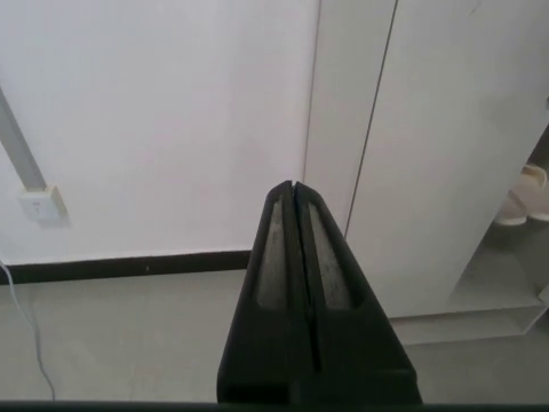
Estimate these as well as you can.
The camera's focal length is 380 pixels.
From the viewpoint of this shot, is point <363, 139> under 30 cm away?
nope
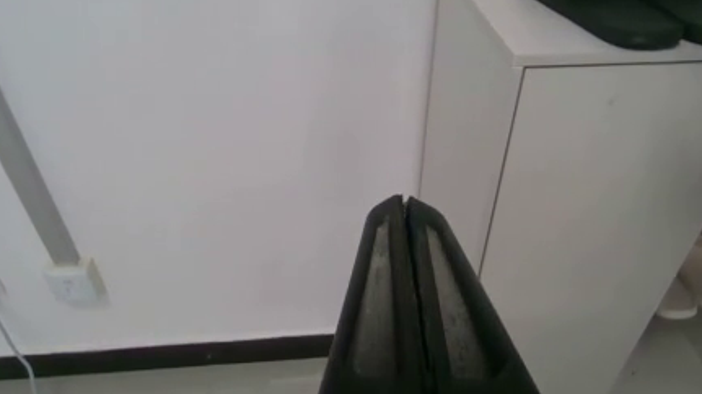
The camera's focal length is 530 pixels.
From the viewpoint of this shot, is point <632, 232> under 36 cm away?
nope
